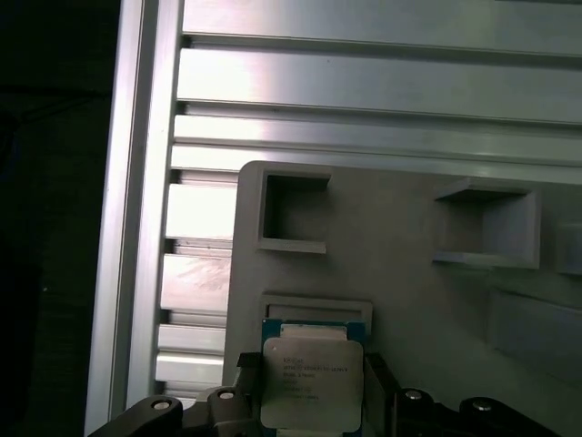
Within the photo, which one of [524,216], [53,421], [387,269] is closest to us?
[524,216]

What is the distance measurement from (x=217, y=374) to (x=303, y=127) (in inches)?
5.83

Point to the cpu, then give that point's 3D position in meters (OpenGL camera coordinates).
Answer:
(312, 381), at (0.010, -0.066, -0.148)

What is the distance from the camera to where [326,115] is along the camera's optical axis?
20.8cm

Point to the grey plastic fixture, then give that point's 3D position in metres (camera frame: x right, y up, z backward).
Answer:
(409, 273), at (0.065, -0.028, -0.195)

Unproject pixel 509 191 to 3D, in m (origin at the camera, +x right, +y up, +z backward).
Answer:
(0.099, 0.014, -0.161)

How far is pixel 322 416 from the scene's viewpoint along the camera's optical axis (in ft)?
0.486

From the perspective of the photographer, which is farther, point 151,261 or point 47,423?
point 47,423

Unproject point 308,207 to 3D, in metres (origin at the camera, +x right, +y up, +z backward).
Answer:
(0.011, 0.008, -0.199)

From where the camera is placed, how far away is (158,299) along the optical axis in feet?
0.670

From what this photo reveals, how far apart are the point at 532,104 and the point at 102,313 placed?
27.3cm

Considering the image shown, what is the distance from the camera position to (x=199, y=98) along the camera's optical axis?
8.22 inches

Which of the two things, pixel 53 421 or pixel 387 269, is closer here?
pixel 387 269

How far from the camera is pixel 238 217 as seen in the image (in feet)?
0.656

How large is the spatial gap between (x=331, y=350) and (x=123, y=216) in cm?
13.6

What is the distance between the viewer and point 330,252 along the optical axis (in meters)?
0.196

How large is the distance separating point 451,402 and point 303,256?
112mm

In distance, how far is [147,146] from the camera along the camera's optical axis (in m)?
0.207

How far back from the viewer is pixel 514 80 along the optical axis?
206 millimetres
